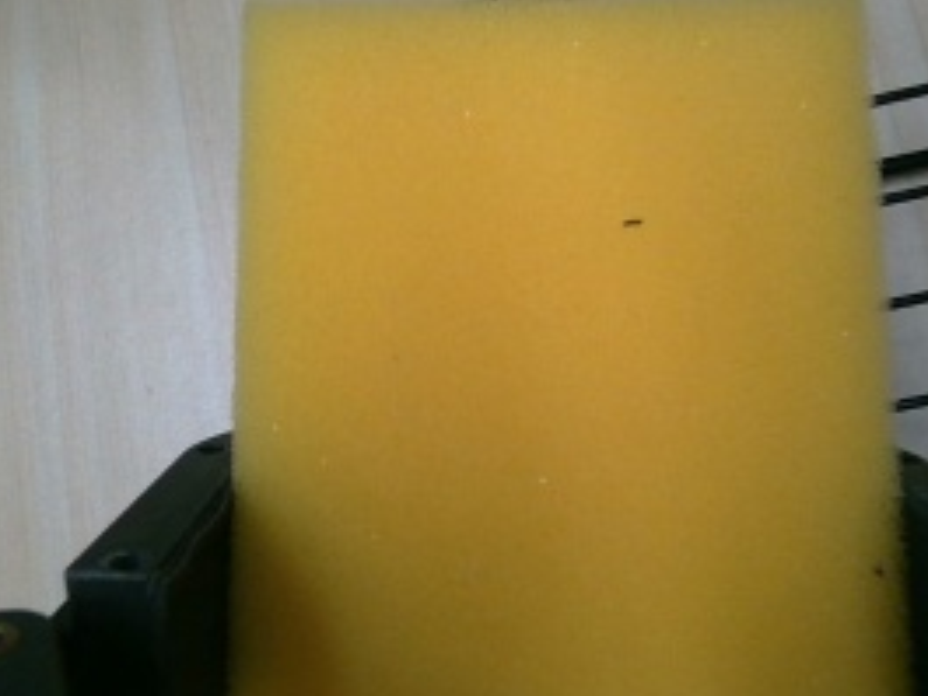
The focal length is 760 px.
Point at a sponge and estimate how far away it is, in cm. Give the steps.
Location: (565, 431)
Opposite edges: (236, 416), (887, 416)
Size in the image = 887 - 236 = 651 px
True size ~ 6.9 cm
Distance from the camera = focal length * true size / size in the image = 760 * 6.9 / 651 = 8.1 cm
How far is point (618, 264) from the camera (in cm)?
7.8
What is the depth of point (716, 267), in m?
0.078
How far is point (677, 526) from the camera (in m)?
0.077
